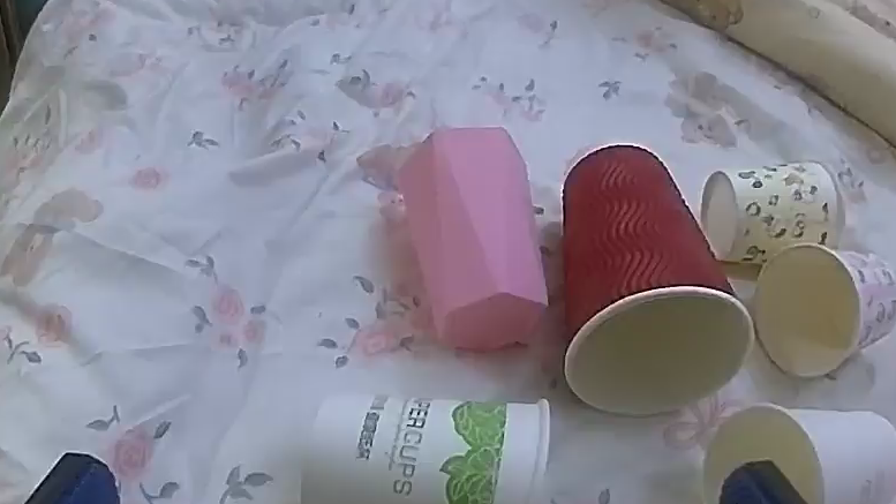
From the camera's view, which side of the pink faceted cup at 476,253 should you push, left or right, to slide it toward the red ribbed cup at 648,275?
A) left B) right
A
To put the red ribbed cup at 648,275 dead centre, is aiming the camera a bit more to the left the correct fix?
A) no B) yes
A
